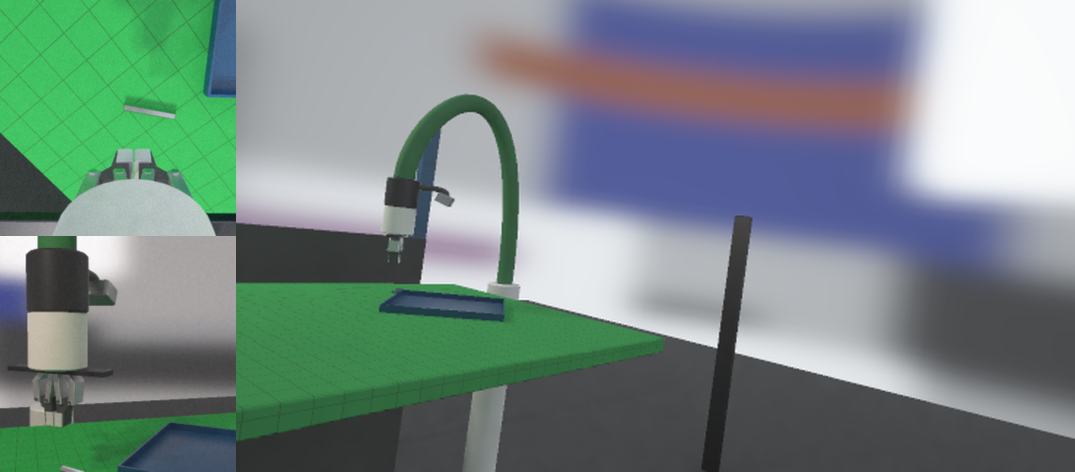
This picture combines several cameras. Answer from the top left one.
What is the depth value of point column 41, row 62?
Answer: approximately 0.219 metres
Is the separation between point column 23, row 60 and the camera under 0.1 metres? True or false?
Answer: false
